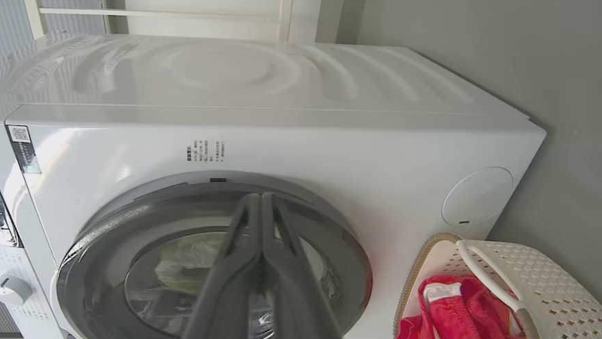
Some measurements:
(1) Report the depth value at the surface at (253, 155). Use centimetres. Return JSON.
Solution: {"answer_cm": 39.0}
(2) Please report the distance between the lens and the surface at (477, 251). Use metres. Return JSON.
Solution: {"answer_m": 0.464}
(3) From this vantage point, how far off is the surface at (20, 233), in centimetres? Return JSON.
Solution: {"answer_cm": 40.3}
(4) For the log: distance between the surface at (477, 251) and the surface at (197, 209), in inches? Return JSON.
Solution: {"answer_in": 14.0}
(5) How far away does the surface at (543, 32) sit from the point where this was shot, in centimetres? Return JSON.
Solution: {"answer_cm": 47.2}
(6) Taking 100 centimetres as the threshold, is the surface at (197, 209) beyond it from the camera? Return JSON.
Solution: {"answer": false}
